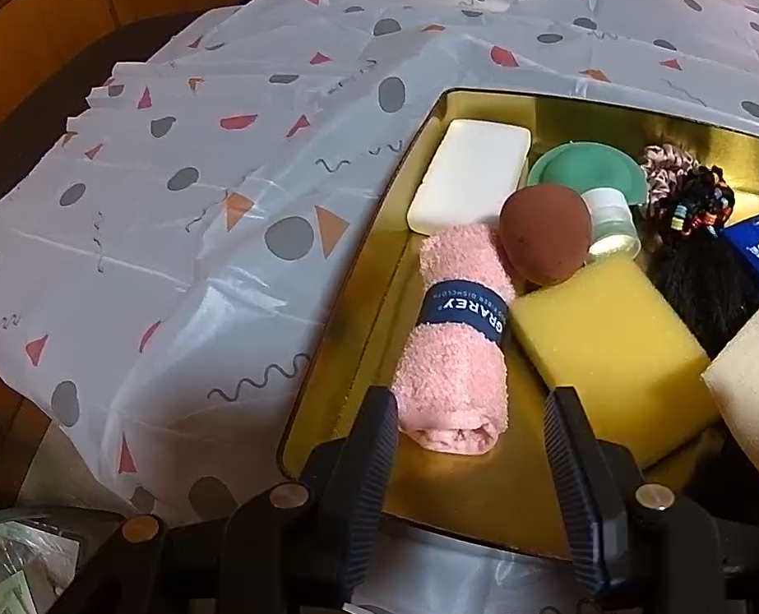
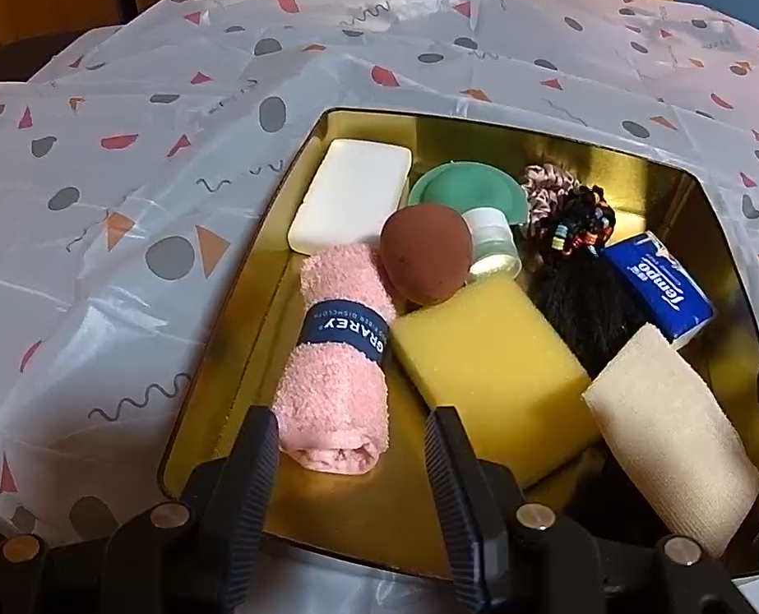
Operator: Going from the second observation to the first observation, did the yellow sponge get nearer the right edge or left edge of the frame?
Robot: Right edge
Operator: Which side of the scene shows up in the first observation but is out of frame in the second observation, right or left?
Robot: Left
